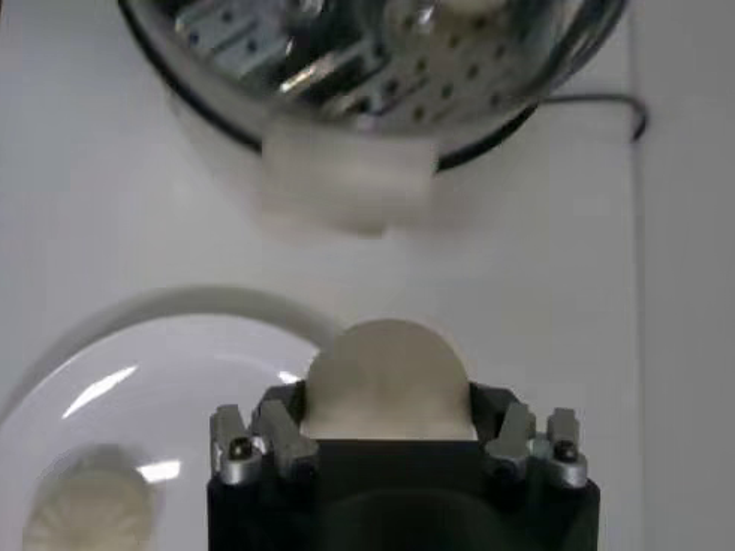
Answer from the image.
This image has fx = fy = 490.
### Which one's further back, pixel (633, 33) or the baozi seen at (385, 378)? Tell me briefly.
pixel (633, 33)

### Tell me the distance from the viewpoint to pixel (624, 370). In inches, please. Tell me briefly.
About 18.5 inches from the camera.

### Please tell me the depth of pixel (377, 491) as seen from the camera. In inches, please. Tell me briefly.
5.4 inches, roughly.

### Between pixel (361, 449) and pixel (77, 318), which is further from where the shot was taken? Tell me briefly.
It would be pixel (77, 318).

